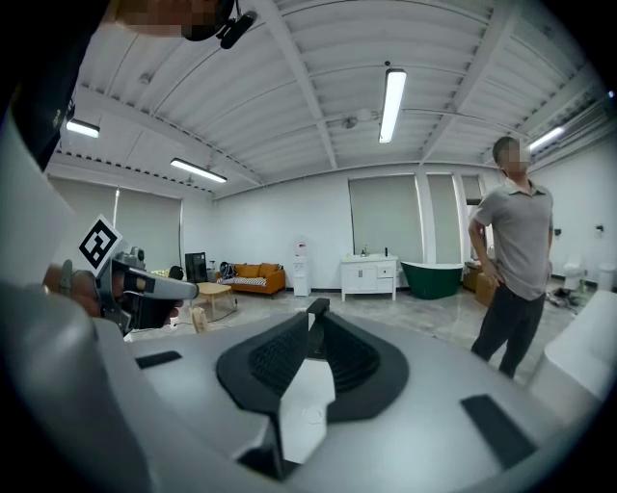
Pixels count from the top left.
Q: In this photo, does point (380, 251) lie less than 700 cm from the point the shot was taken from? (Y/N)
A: Y
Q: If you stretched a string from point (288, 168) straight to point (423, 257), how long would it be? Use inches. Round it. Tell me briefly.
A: Straight-line distance, point (288, 168) to point (423, 257): 144 in.
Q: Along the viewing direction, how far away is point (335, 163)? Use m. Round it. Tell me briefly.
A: Point (335, 163) sits 2.69 m from the camera.
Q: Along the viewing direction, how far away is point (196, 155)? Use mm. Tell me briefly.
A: Relative to the camera, point (196, 155) sits at a depth of 2100 mm.
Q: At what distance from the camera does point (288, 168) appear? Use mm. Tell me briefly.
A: From where the picture was taken, point (288, 168) is about 3158 mm away.
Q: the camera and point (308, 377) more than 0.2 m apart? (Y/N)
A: Y
